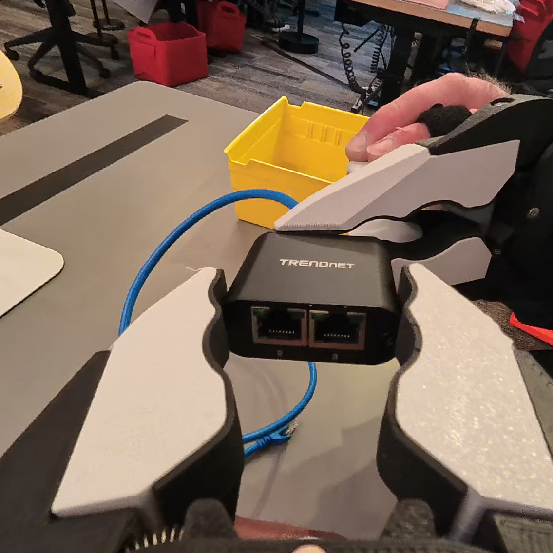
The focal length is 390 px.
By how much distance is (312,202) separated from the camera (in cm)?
15.3

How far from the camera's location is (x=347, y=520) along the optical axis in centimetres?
29.2

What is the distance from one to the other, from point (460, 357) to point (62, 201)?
0.597m

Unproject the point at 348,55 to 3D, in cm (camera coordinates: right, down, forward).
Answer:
(37.3, -108.4, 199.1)

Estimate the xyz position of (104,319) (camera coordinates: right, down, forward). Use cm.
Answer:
(-17.5, 4.7, 42.6)

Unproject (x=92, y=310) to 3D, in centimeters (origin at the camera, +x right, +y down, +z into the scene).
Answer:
(-19.0, 3.8, 43.3)

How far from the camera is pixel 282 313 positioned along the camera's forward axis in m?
0.114

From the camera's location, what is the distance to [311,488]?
0.307 meters

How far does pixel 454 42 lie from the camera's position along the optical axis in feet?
10.375

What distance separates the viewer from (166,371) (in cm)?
8.5

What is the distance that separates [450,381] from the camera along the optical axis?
0.252ft

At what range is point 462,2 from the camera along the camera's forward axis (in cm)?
166.3

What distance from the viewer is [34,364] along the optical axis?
1.255 ft
